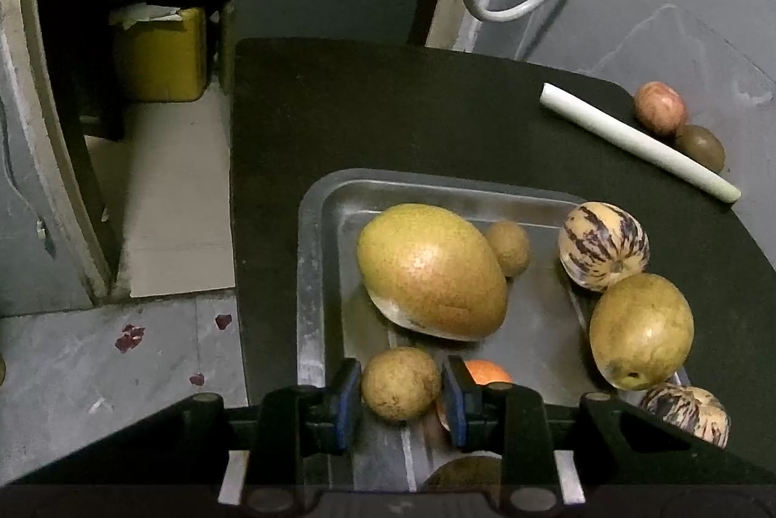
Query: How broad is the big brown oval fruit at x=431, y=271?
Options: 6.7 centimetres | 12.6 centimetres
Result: 6.7 centimetres
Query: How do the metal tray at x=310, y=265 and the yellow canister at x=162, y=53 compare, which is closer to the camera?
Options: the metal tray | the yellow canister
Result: the metal tray
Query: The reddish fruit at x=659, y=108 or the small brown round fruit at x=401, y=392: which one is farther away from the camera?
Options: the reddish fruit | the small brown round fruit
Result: the reddish fruit
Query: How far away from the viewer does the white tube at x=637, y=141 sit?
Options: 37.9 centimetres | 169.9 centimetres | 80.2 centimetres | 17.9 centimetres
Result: 37.9 centimetres
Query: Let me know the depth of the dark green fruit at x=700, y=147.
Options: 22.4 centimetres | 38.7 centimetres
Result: 38.7 centimetres
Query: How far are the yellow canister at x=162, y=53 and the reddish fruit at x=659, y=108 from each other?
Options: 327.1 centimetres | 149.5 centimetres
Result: 149.5 centimetres
